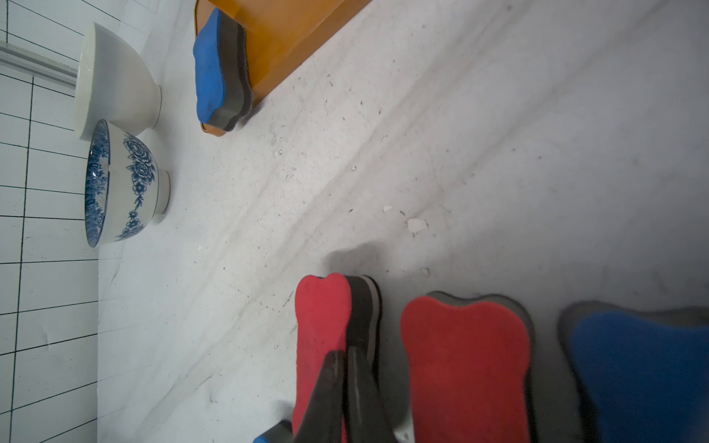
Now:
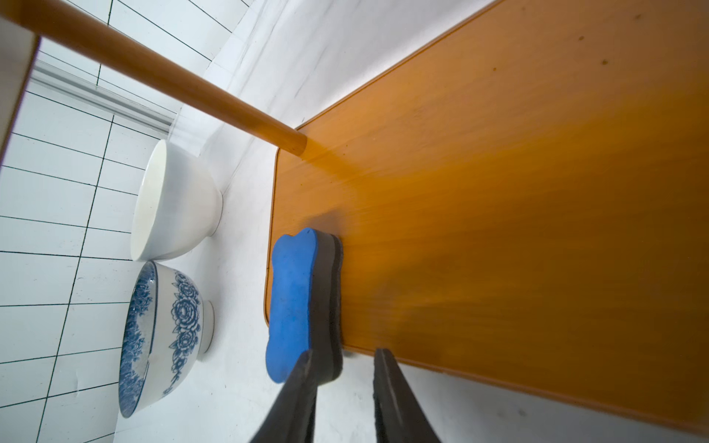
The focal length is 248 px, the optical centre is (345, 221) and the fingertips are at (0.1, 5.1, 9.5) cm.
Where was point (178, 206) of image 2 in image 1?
[115, 85]
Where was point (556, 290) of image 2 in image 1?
out of view
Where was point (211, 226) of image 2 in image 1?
[152, 112]
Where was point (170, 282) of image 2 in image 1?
[119, 130]
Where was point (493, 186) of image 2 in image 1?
out of view
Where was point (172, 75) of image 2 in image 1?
out of view
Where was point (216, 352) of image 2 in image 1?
[171, 209]
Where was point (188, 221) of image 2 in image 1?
[127, 100]
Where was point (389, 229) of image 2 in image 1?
out of view
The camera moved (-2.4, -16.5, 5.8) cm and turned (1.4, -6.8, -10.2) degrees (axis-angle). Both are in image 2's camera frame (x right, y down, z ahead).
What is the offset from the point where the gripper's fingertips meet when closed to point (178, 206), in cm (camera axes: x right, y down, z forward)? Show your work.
Match in image 1: (115, 85)
Lens distortion: small
With the camera's turn undone = (115, 85) rotated by (-1.4, 6.8, 10.2) degrees = (190, 72)
Shift in y = 72 - 206 = -134 px
Pixels from centre = 72 - 221 = -149 px
Depth = (focal length · move down - pixels from centre · move ahead) / shift = (248 · (-16.5) - (-149) · 5.8) / (-134) = (-4092 - (-864.2)) / (-134) = -3227.8 / (-134) = 24.1 cm
Right of the camera = (x - centre x) · depth / focal length = (178 - 345) · 24.1 / 248 = -16.2 cm
Down from the camera = (y - centre y) · depth / focal length = (206 - 221) · 24.1 / 248 = -1.5 cm
From the fingertips = (right, down, depth) - fingertips = (-16.2, -1.5, 24.1) - (0.1, 5.1, 9.5) = (-16.3, -6.6, 14.6) cm
Is that point where the fingertips would close? no
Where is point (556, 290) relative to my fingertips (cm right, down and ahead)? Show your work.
Match in image 1: out of view, so can't triangulate
Depth by eye ≈ 7.9 cm
Right of the camera ≈ 6.7 cm
Down from the camera ≈ 2.0 cm
From the fingertips = (right, down, depth) - fingertips = (6.7, 2.0, 7.9) - (0.1, 5.1, 9.5) = (6.6, -3.1, -1.6) cm
Is that point where the fingertips would close? no
